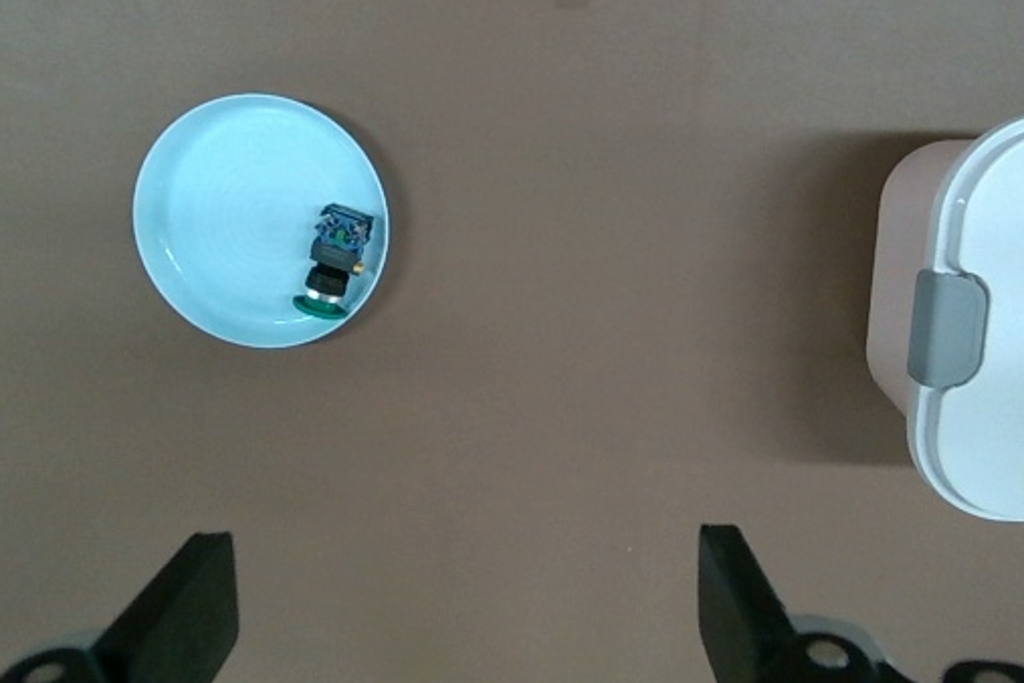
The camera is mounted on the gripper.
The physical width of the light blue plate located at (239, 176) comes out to 7.3 inches.
